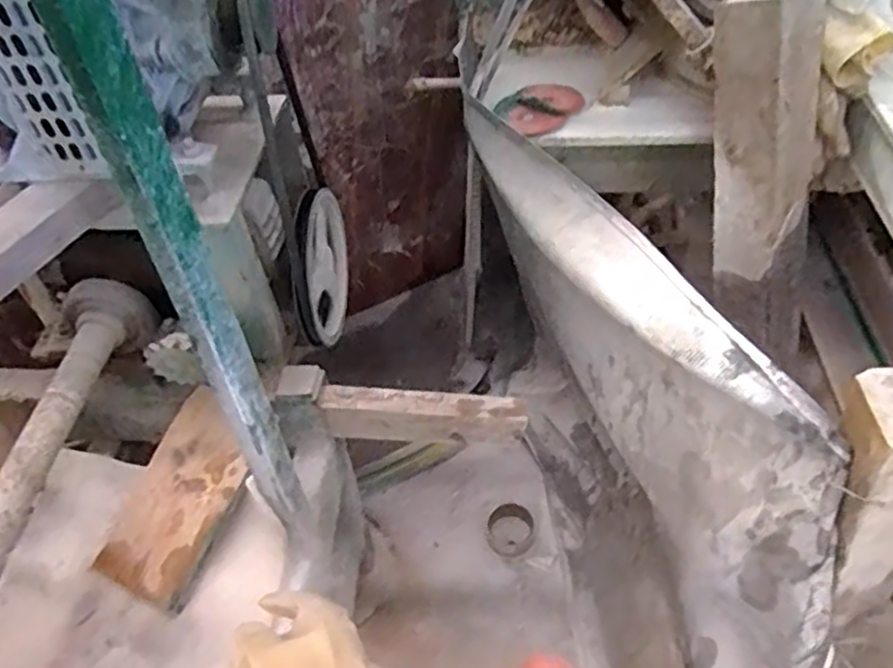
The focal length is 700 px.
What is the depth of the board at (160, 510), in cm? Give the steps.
Opposite edges: (215, 399), (112, 581)
Real size ≈ 24.9 cm
Size in pixels = √((215 - 112)² + (581 - 399)²) = 209 px
Distance from the camera = focal length × real size / size in pixels = 700 × 24.9 / 209 = 83.4 cm
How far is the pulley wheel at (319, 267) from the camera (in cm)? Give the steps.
Opposite edges: (322, 187), (325, 347)
Real size ≈ 21.6 cm
Size in pixels = √((325 - 322)² + (347 - 187)²) = 160 px
Distance from the camera = focal length × real size / size in pixels = 700 × 21.6 / 160 = 94.5 cm
